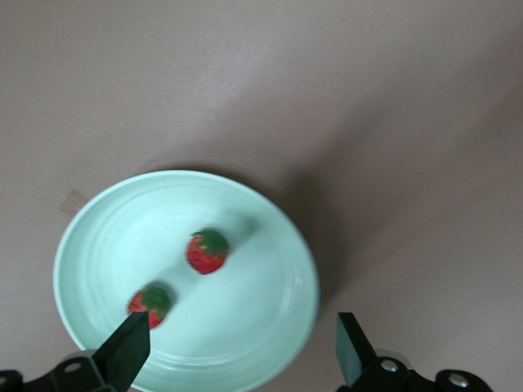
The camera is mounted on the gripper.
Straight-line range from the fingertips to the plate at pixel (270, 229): 84 mm.
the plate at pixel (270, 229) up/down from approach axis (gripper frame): Up 33 mm.
